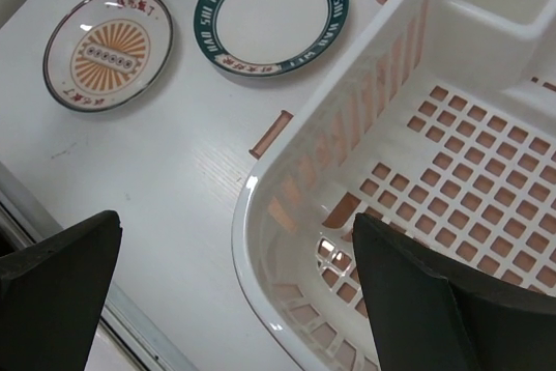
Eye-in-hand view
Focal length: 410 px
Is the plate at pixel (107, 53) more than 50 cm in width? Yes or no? No
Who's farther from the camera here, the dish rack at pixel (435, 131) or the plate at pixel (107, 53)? plate
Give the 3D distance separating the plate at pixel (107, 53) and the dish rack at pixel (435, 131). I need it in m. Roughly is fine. 0.44
